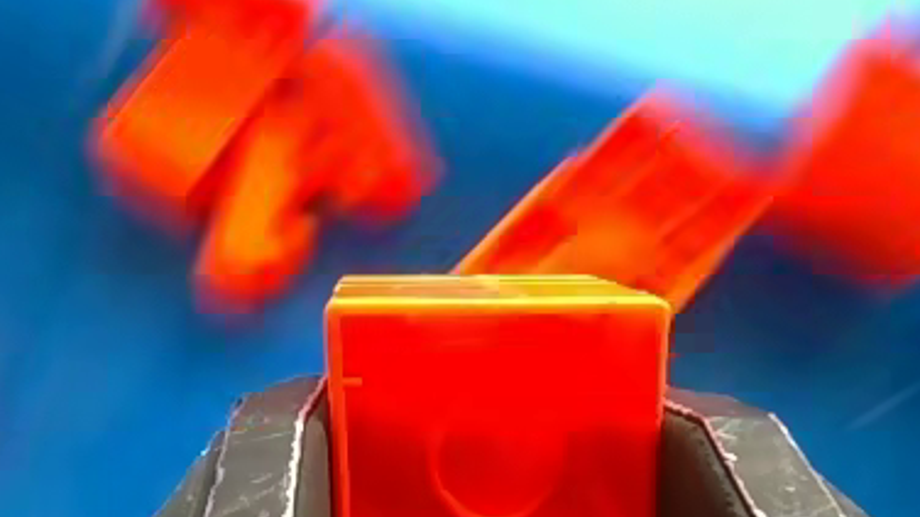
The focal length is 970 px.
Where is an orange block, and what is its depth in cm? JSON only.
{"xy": [493, 449], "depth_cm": 9.0}
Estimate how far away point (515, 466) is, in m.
0.09
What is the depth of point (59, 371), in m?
0.19
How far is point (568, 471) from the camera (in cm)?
9.0
